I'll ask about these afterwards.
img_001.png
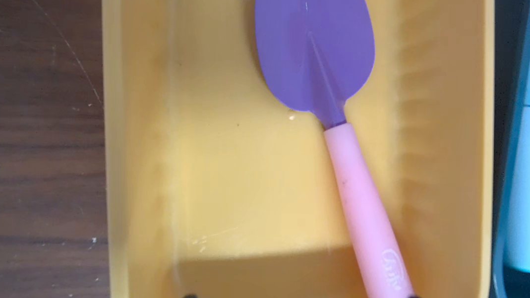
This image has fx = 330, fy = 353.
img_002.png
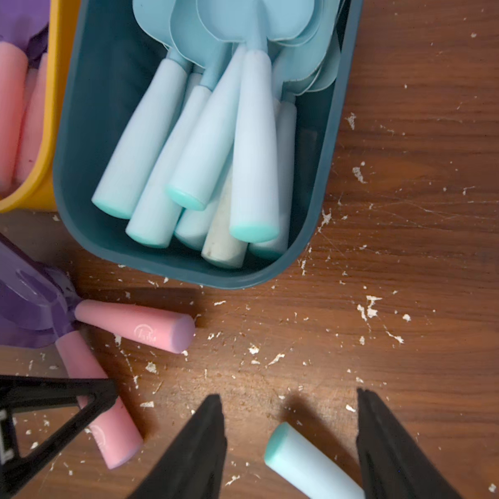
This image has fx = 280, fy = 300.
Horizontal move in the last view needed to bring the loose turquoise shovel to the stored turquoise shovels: left.
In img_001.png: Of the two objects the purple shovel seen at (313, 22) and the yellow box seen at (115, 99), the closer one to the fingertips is the yellow box.
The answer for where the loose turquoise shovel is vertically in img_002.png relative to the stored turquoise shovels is down.
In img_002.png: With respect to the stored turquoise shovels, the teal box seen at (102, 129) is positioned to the left in the frame.
